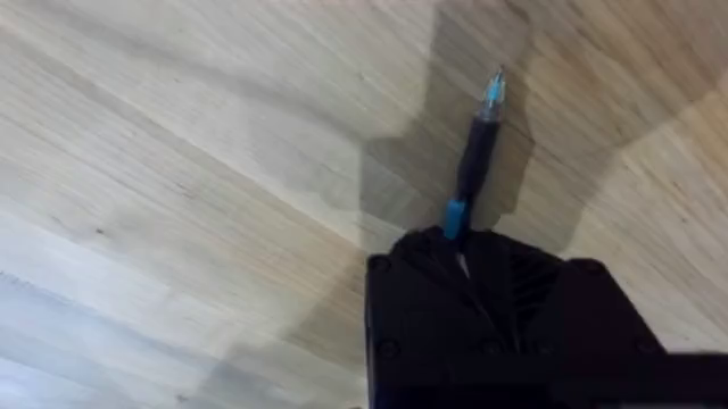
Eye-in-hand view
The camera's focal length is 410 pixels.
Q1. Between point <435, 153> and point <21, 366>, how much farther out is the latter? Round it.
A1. about 10 cm

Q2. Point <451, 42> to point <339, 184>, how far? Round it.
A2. about 8 cm

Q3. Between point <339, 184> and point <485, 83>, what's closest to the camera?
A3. point <485, 83>

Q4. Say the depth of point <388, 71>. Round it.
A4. about 16 cm

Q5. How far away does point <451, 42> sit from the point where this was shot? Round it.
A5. about 15 cm

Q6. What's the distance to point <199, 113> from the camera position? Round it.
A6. about 17 cm

